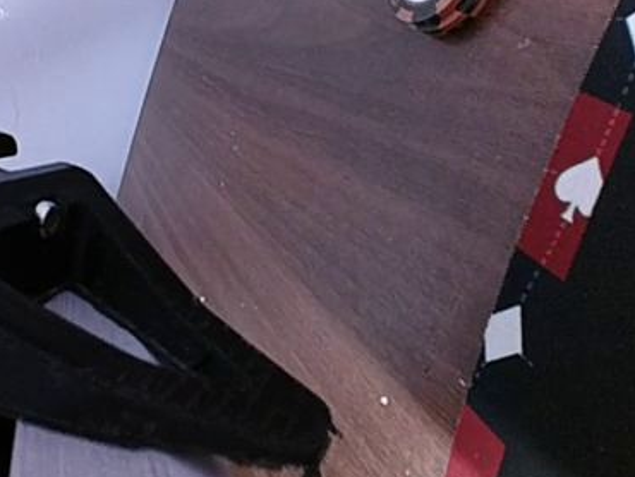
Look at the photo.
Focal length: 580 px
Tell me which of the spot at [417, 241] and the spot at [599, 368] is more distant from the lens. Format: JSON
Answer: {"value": "spot at [417, 241]"}
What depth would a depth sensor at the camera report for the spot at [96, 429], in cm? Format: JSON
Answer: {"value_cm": 7.5}
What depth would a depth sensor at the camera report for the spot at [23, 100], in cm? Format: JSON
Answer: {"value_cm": 44.2}
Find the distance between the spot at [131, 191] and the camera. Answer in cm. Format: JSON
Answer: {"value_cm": 42.0}
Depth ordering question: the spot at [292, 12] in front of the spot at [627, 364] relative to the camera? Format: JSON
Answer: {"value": false}
